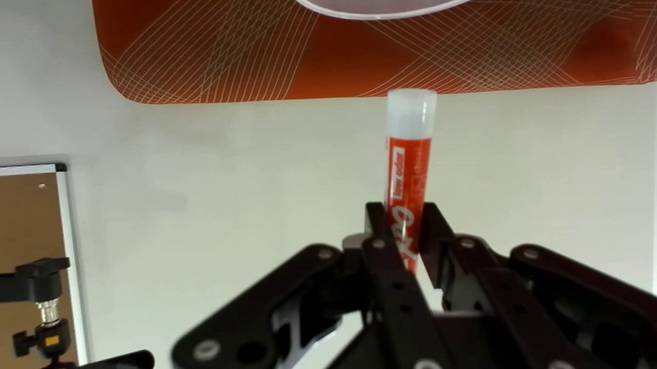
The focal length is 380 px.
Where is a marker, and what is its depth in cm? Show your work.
Pixel: (408, 164)
Edge pixels: (388, 178), (426, 182)
Size in pixels = sqrt((426 - 388)^2 + (182 - 178)^2) = 38 px
Physical size ≈ 1.5 cm
Depth = focal length * physical size / size in pixels = 380 * 1.5 / 38 = 15.0 cm
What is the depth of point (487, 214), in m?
1.144
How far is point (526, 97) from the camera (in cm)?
110.4
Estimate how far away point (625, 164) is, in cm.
118.1
